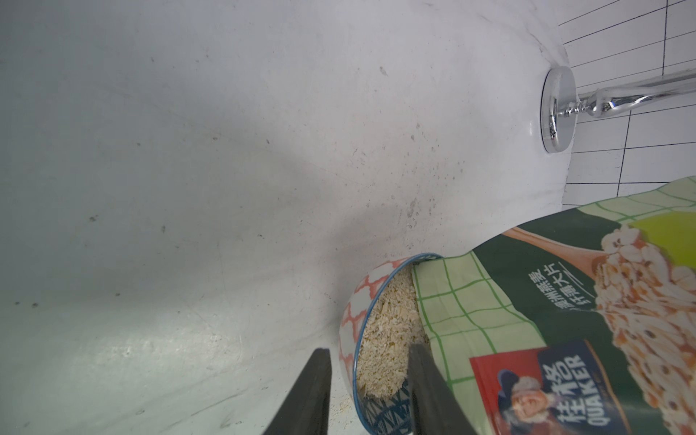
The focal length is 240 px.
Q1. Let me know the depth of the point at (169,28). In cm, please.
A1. 11.4 centimeters

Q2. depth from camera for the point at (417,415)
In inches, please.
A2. 2.9 inches

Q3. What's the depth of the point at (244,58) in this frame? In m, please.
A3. 0.135 meters

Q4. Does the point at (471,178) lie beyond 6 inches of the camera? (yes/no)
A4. yes

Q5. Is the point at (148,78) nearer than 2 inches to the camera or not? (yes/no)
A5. no

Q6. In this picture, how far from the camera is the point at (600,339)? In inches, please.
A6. 4.6 inches

